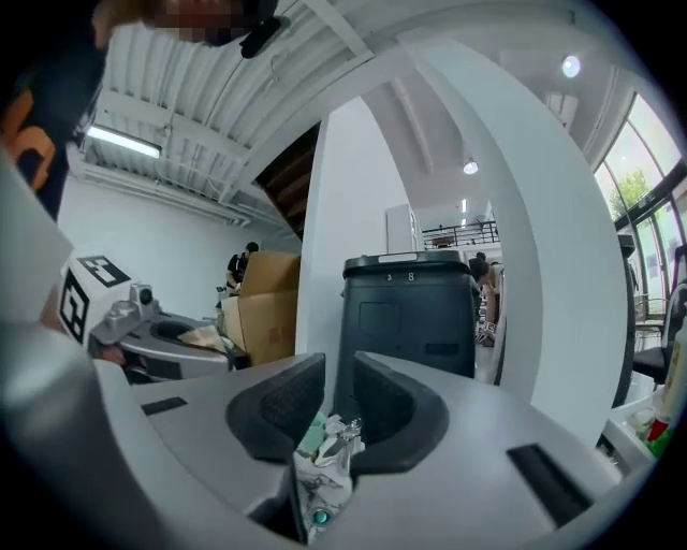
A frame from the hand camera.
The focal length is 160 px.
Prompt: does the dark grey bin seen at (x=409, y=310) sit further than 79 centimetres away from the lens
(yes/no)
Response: No.

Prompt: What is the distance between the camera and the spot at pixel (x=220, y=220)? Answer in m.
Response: Somewhere near 2.71 metres.

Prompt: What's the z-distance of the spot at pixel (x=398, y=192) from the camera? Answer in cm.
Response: Maybe 233 centimetres.

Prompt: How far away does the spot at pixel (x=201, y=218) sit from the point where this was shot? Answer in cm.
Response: 243 centimetres or so.

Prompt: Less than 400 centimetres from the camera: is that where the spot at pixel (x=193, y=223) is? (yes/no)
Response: Yes.

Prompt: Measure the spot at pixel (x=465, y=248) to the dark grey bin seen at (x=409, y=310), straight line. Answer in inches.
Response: Around 210 inches.

